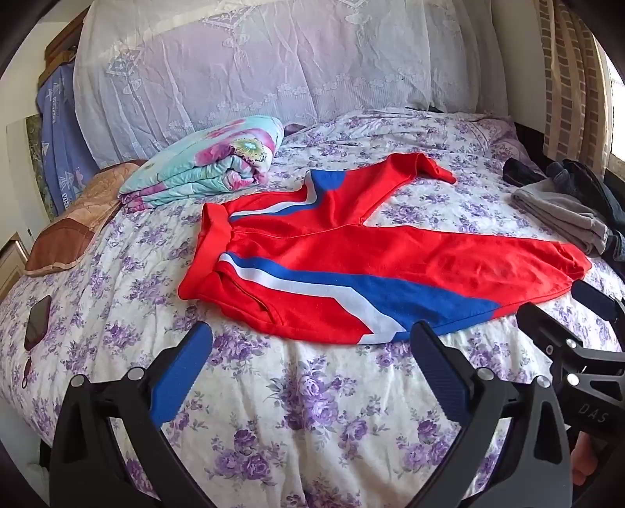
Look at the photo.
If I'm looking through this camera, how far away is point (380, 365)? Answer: Somewhere near 7.4 inches.
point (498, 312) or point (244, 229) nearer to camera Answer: Point (498, 312) sits closer.
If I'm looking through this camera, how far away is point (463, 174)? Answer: It's about 20.5 inches away.
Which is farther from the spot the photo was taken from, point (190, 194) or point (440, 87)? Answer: point (440, 87)
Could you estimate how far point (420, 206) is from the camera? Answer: 15.6 inches, roughly.
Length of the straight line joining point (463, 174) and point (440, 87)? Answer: ~17.5 inches
